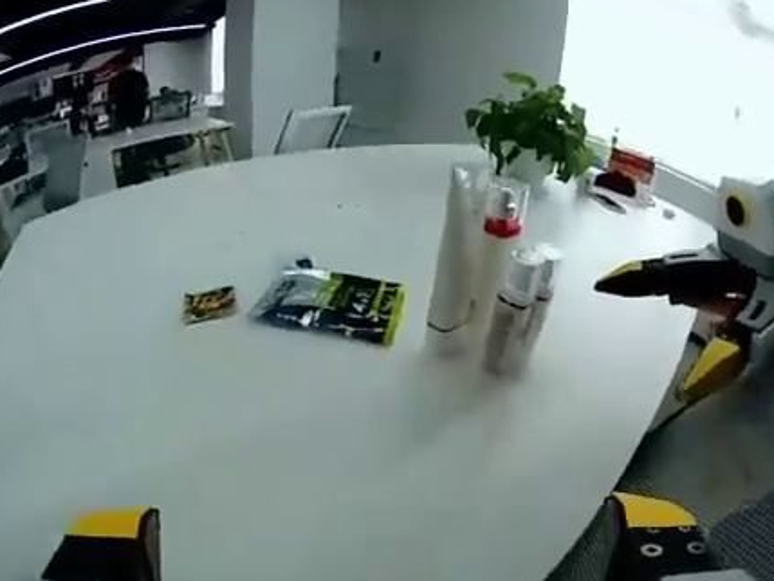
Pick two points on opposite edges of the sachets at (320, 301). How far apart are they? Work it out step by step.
Actual span ≈ 16.1 cm
Opposite edges: (268, 292), (401, 316)
Span in pixels = sqrt((401 - 268)^2 + (316 - 292)^2) = 135 px
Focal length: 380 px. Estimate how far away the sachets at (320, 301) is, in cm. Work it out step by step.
Distance = focal length * actual span / span in pixels = 380 * 16.1 / 135 = 45.3 cm
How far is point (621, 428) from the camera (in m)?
0.304
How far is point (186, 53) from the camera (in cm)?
407.9
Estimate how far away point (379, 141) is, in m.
3.280
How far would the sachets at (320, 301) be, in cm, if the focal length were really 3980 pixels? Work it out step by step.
Distance = focal length * actual span / span in pixels = 3980 * 16.1 / 135 = 474.7 cm
